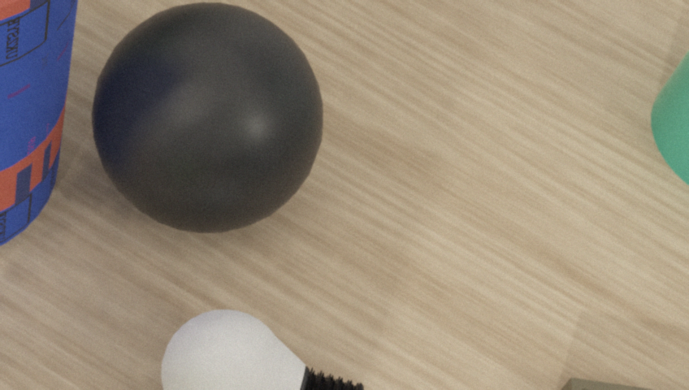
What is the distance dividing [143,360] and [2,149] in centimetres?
7.5

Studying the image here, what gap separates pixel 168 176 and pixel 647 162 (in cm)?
18.5

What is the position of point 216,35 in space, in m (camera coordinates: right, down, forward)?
(-0.035, -0.043, 0.368)

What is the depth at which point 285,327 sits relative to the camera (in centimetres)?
39.9

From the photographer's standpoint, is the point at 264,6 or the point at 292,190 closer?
the point at 292,190

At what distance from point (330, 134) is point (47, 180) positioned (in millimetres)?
100

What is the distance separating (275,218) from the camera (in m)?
0.420

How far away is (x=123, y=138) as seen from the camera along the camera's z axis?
1.206 feet

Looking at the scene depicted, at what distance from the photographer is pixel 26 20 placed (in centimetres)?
31.0

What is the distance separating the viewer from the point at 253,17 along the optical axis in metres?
0.380

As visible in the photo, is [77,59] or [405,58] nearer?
[77,59]

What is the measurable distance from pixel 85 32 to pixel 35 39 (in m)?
0.125

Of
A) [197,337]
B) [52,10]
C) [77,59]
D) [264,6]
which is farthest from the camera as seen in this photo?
[264,6]

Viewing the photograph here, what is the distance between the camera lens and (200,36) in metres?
0.367

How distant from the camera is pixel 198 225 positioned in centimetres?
38.1

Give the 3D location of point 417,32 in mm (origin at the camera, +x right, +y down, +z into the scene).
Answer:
(26, -57, 478)

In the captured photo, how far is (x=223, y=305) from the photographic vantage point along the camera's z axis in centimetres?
39.8

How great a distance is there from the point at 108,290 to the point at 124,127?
0.173ft

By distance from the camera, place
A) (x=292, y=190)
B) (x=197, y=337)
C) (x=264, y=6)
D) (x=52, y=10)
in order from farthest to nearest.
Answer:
(x=264, y=6) > (x=292, y=190) > (x=197, y=337) > (x=52, y=10)

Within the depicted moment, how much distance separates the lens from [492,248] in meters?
0.433

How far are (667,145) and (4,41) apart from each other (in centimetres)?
24.8

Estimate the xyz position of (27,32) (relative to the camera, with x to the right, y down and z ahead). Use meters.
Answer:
(-0.074, -0.038, 0.314)
